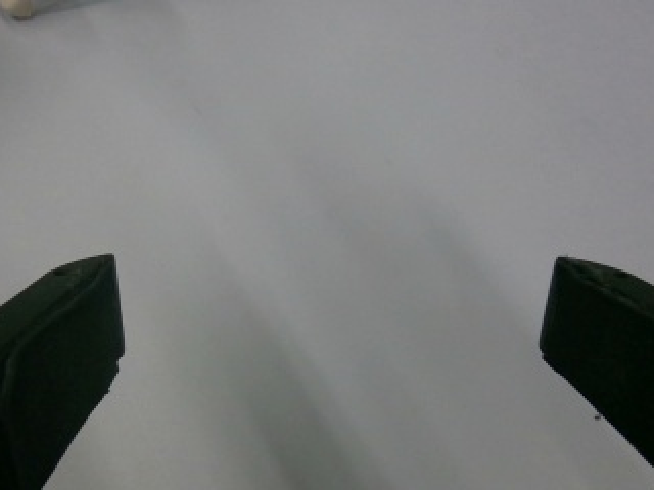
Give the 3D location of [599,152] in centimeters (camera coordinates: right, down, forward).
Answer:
(13.1, -4.5, 22.3)

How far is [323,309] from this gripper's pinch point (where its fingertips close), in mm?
65

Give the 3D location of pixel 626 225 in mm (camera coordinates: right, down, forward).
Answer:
(134, -9, 209)

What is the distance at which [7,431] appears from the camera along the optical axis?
5.3 centimetres

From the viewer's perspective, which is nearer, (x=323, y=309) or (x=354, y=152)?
(x=323, y=309)

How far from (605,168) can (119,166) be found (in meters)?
0.224

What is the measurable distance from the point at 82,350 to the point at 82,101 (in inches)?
6.56

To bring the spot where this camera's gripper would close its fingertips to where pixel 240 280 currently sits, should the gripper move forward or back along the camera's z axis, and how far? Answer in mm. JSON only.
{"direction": "forward", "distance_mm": 61}

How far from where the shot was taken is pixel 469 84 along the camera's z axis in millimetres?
229

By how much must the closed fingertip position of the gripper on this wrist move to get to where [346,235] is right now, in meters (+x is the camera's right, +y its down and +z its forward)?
(0.008, -0.010, 0.075)

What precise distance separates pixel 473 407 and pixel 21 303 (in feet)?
0.504

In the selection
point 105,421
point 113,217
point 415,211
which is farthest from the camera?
point 415,211

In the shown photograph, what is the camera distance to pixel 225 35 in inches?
8.69

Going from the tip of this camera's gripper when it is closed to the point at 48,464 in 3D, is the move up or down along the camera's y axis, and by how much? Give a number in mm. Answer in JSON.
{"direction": "down", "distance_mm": 26}

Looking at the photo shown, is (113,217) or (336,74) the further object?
(336,74)

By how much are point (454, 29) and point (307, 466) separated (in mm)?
225

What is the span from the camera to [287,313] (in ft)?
0.563

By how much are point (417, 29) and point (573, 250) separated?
0.448 feet

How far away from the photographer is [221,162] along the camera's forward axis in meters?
0.193

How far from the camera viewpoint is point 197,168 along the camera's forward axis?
0.190m

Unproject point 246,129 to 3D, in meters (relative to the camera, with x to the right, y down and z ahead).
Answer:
(-0.037, -0.053, 0.201)

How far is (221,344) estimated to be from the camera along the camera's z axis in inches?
6.45

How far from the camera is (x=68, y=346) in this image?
0.067m

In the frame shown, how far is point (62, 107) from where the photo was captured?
0.632 ft

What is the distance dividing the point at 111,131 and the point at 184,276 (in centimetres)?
7.8

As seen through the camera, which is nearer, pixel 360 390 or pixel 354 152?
pixel 360 390

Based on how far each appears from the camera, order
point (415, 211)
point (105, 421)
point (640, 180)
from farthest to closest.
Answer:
1. point (640, 180)
2. point (415, 211)
3. point (105, 421)
